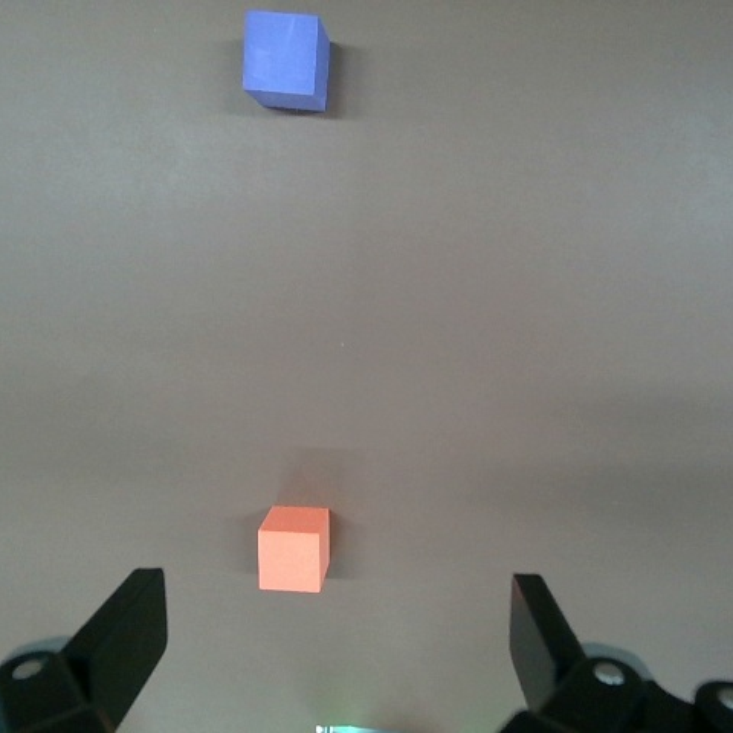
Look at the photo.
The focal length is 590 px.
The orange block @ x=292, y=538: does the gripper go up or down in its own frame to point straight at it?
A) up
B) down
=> B
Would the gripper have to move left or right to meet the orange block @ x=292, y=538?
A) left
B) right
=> A
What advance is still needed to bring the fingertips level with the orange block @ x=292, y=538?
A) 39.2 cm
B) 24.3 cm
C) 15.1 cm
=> A
